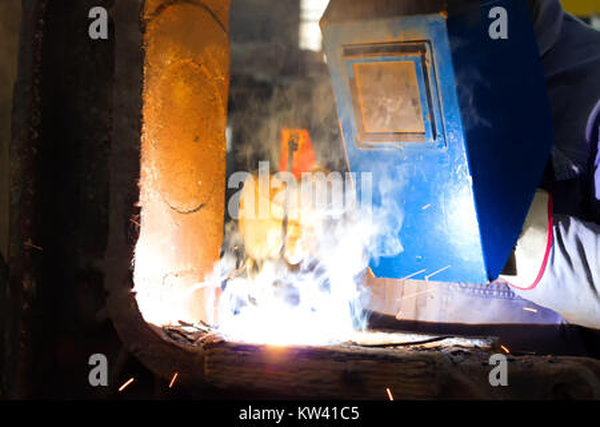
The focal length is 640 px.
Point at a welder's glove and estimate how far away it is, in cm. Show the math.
Location: (534, 244)
Edges: (518, 292), (546, 192)
Size in pixels = √((546 - 518)² + (292 - 192)²) = 104 px
Real size ≈ 13.0 cm
Depth = focal length · real size / size in pixels = 640 · 13.0 / 104 = 80.0 cm
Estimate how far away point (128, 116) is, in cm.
71.3
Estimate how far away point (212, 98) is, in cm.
90.4
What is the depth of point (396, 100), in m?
0.72
